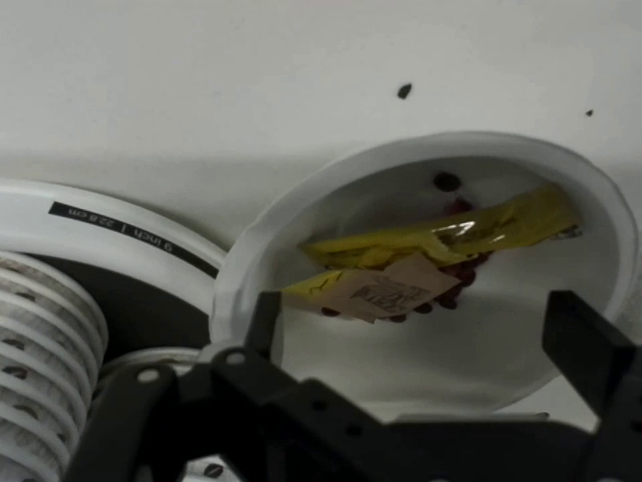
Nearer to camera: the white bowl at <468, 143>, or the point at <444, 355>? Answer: white bowl at <468, 143>
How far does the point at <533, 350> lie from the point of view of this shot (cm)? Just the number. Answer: 21.7
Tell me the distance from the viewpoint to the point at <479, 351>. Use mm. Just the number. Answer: 233
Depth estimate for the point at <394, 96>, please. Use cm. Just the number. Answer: 18.1
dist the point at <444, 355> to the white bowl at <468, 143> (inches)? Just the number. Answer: 5.2
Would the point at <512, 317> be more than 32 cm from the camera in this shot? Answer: nope
